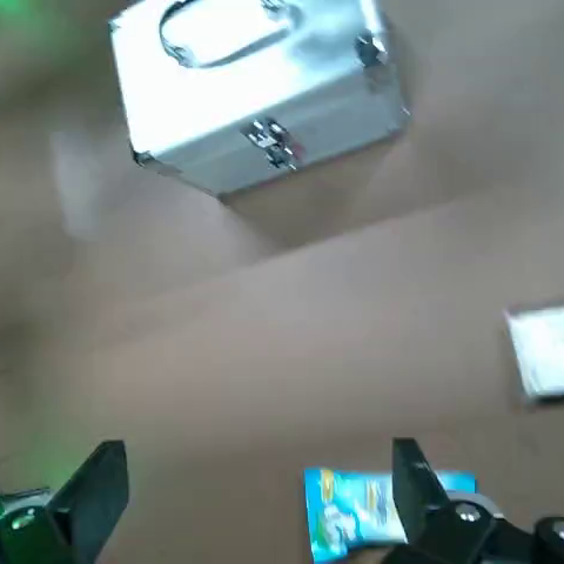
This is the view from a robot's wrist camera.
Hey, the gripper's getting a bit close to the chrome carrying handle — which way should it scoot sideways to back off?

Right

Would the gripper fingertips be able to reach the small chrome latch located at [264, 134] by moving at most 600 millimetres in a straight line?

Yes

